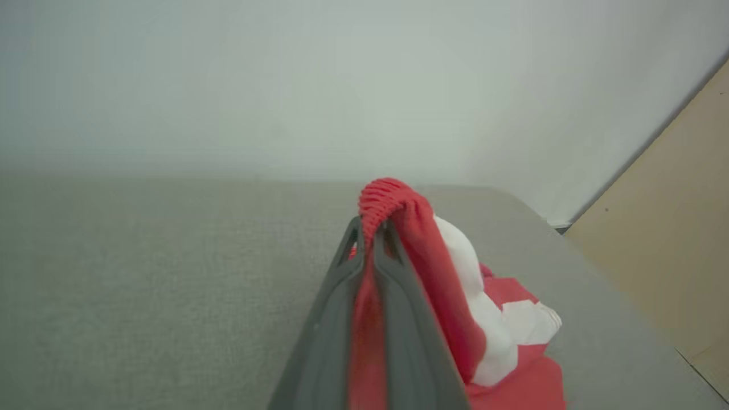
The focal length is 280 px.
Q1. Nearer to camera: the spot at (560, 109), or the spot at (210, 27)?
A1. spot at (210, 27)

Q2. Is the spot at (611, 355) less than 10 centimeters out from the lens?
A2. No.

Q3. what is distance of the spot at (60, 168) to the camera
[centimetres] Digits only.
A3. 37.1

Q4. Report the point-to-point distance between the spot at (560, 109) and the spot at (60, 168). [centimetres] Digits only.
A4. 97.5

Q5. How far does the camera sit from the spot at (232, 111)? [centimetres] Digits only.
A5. 41.2

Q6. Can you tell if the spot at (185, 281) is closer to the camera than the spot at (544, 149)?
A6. Yes.

